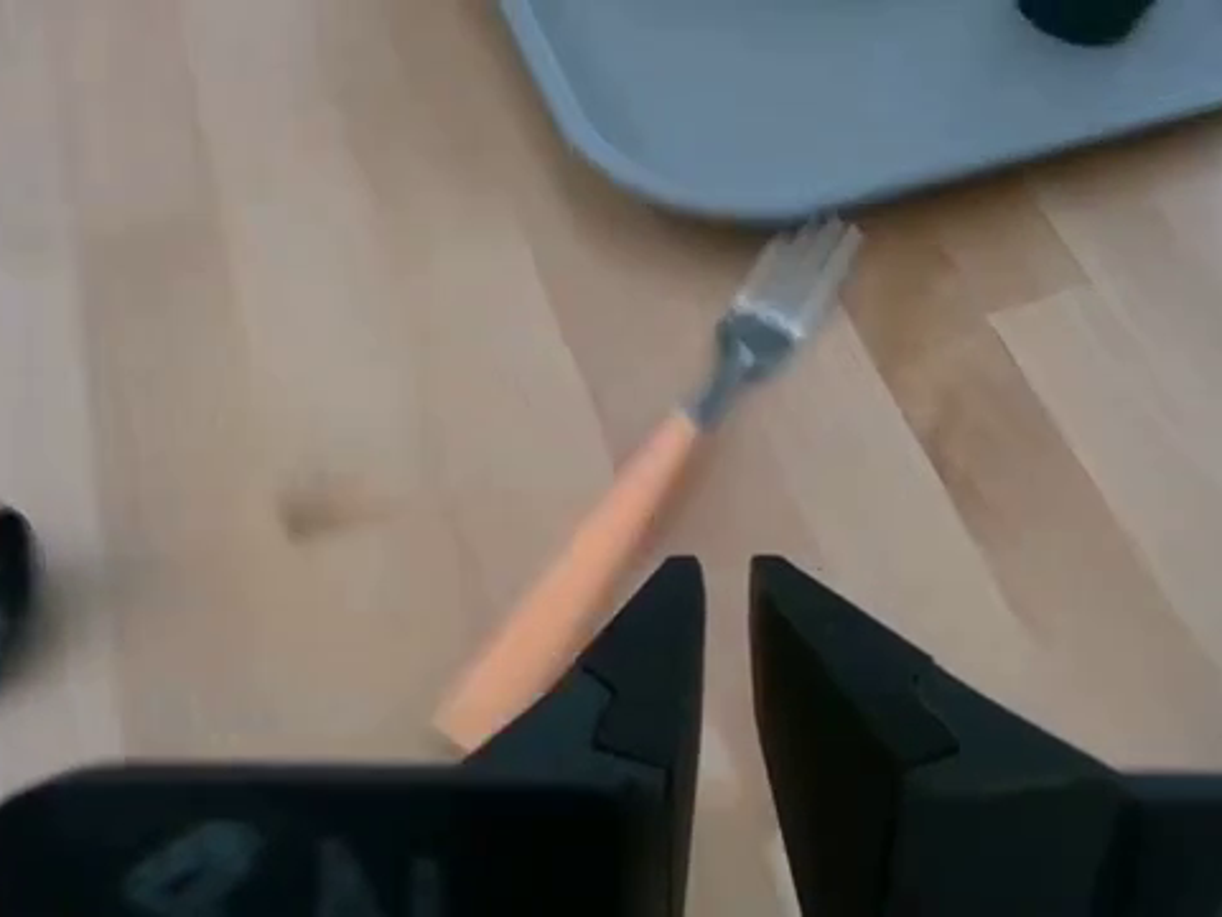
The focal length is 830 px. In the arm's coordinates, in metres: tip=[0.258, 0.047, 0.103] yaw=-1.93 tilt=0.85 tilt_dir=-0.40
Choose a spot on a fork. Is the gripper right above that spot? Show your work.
Fork: at (653, 492)
Going straight down, the gripper lands at: (672, 744)
Offset right in the image ≈ -0.005 m
Offset up in the image ≈ 0.068 m
Image right, in the arm's axes = (cos(yaw), sin(yaw)) = (cos(-1.93), sin(-1.93)) = (-0.352, -0.936)
Image up, in the arm's axes = (-sin(yaw), cos(yaw)) = (0.936, -0.352)
Move = offset right × image right + offset up × image up = -0.005 × (-0.352, -0.936) + 0.068 × (0.936, -0.352) = (0.065, -0.019) m
New position = tip + move = (0.258, 0.047) + (0.065, -0.019) = (0.323, 0.028) m
Distance to move = √(0.065² + (-0.019)²) = 0.068 m
Lined up (within 0.02 m)? 0.068 ≥ 0.02, so no
